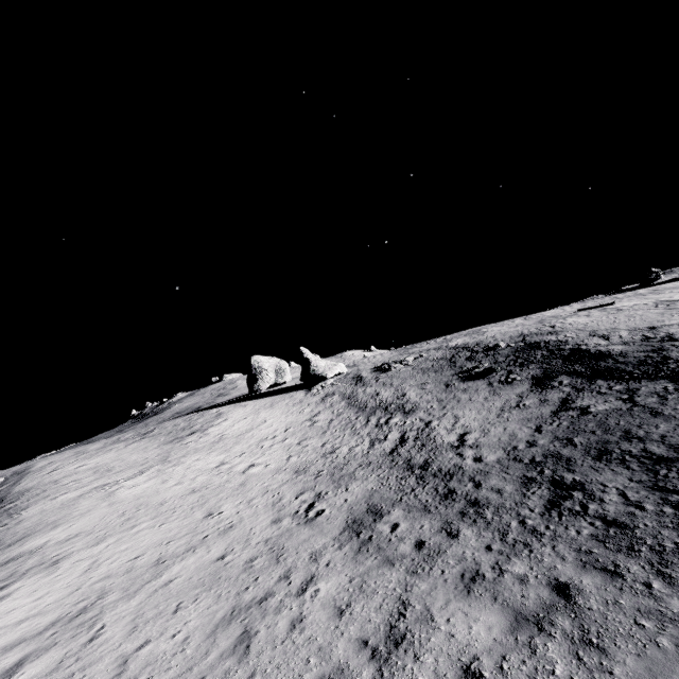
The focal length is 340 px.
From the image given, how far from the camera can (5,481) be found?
33906 millimetres

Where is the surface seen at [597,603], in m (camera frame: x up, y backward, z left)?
(-4.79, -6.17, -4.69)

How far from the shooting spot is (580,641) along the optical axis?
5.51 m

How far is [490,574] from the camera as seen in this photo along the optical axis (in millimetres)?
7898

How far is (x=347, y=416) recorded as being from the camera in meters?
33.2

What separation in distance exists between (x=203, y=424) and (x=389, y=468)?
29150 mm

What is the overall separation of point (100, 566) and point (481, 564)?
47.5ft

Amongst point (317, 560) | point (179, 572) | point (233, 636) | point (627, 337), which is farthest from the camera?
point (627, 337)

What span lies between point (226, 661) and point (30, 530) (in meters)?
19.1

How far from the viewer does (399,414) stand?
29.9 metres

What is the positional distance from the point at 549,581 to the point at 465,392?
23.9 m

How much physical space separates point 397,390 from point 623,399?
21300mm

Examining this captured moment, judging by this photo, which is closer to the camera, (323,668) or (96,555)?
(323,668)

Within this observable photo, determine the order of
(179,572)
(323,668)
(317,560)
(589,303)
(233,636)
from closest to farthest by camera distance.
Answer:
(323,668), (233,636), (317,560), (179,572), (589,303)

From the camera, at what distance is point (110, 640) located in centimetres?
887

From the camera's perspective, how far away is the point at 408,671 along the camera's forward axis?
5832mm

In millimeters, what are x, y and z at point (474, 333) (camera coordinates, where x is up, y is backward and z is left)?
(943, -54875, -21864)

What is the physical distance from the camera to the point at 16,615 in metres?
10.9

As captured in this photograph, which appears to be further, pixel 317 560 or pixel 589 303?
pixel 589 303

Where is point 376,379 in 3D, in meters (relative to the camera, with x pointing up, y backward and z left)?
(-5.13, -43.75, -4.72)

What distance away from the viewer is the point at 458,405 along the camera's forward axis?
27.2 metres

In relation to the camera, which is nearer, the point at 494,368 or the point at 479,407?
the point at 479,407

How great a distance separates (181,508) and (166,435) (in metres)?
22.5
